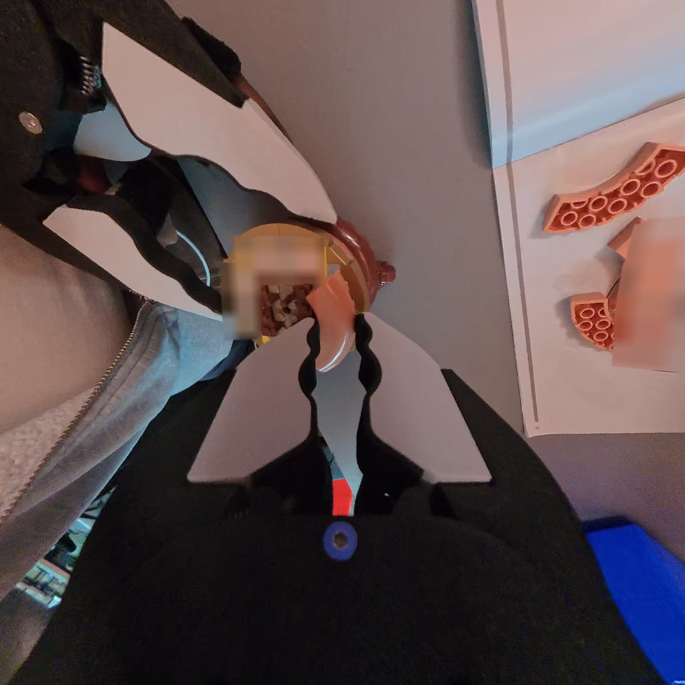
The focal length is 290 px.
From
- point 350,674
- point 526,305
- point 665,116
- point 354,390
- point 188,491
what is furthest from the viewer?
point 354,390

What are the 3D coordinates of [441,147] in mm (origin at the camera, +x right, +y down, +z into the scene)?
(51, -101, 148)

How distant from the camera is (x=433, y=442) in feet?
0.230

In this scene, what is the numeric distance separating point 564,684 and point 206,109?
0.157m

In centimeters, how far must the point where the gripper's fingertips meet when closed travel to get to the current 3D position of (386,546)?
10.5

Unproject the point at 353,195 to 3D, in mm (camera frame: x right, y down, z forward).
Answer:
(6, -89, 173)

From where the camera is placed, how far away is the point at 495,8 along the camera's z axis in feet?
0.361

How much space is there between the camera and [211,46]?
4.19 inches

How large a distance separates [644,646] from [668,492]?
0.343ft

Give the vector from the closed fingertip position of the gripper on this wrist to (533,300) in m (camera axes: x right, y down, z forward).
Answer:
(0.119, -0.015, 0.032)

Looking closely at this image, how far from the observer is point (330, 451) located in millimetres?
343

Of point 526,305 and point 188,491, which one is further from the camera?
point 526,305

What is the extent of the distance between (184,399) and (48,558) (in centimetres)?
275.0

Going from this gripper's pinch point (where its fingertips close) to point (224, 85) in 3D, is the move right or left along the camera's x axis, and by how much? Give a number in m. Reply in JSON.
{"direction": "left", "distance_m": 0.037}

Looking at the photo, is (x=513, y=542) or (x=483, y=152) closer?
(x=513, y=542)

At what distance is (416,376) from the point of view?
9.1 cm

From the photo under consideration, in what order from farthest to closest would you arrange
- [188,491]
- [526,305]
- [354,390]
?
[354,390] → [526,305] → [188,491]

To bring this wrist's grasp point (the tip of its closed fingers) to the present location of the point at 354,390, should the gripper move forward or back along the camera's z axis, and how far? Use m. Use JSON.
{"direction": "forward", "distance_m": 0.119}

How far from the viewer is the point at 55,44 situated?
8.5cm

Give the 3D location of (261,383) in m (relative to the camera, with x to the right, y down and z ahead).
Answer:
(-0.025, 0.012, 0.088)

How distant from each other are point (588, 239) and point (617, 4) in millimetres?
88

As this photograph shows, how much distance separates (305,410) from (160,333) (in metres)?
0.179

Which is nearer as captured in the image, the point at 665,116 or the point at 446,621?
the point at 446,621

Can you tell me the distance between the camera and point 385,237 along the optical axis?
0.181 m

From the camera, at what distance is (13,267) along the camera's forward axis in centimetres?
14.1

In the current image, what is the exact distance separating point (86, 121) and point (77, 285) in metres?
0.093

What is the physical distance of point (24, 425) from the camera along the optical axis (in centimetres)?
13.5
